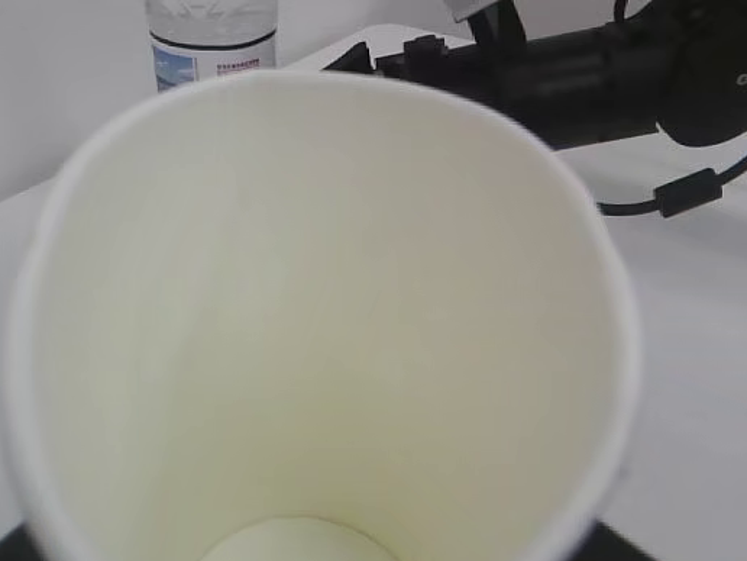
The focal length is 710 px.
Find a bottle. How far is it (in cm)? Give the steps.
Pixel: (212, 35)
Endpoints: (151, 45), (275, 45)
Size in pixels = 275 − 151 = 124 px
True size ≈ 6.4 cm
Depth = focal length × true size ÷ size in pixels = 710 × 6.4 ÷ 124 = 36.6 cm
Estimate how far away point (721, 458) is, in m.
0.32
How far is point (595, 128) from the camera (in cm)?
35.4
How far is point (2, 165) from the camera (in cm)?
50.8
